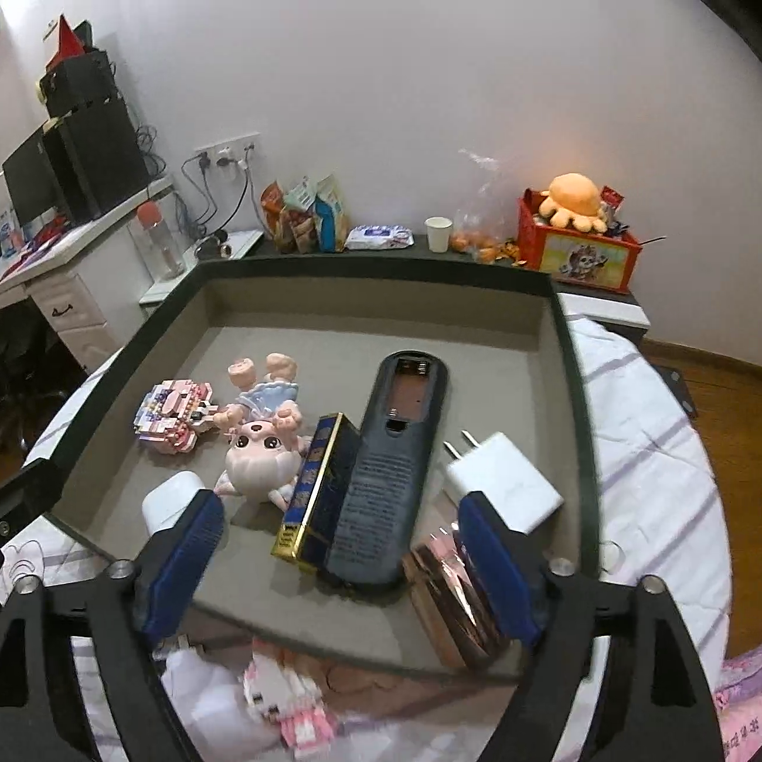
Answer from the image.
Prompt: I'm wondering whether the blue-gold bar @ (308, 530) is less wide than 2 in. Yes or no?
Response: yes

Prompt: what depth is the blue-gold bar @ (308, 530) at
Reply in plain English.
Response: The estimated depth of the blue-gold bar @ (308, 530) from the camera is 0.149 m.

